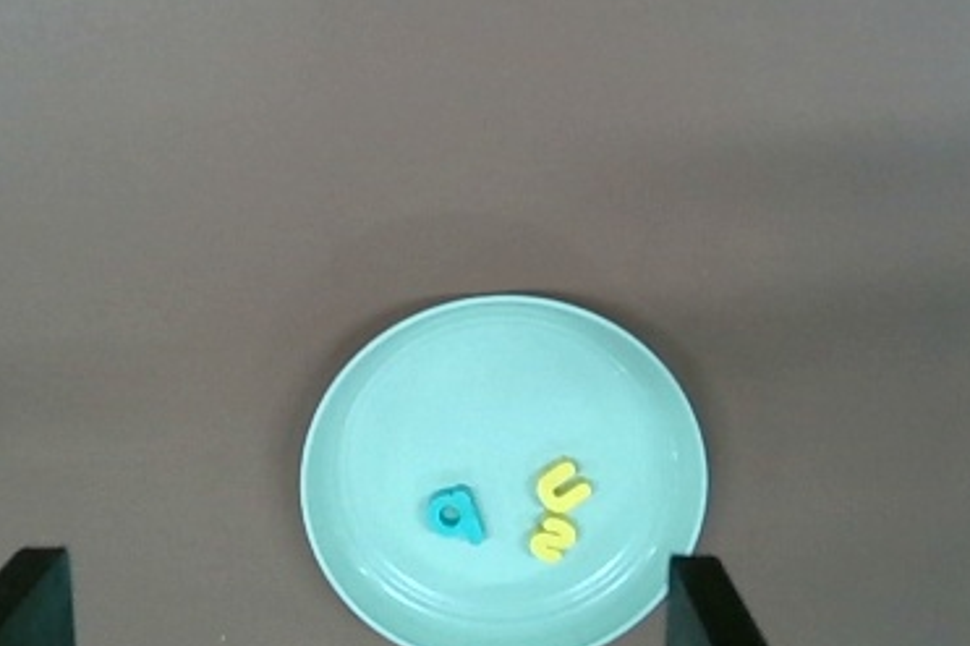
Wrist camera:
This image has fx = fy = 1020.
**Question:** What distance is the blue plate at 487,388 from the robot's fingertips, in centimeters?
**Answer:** 34.2 cm, roughly.

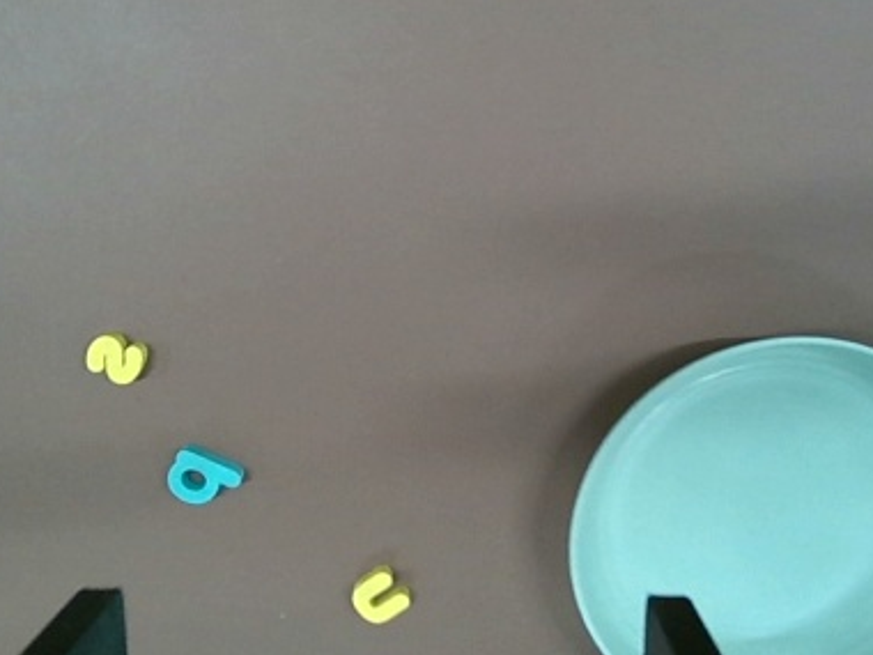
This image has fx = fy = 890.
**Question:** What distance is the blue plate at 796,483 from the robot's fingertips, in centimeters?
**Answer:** 31.7 cm, roughly.

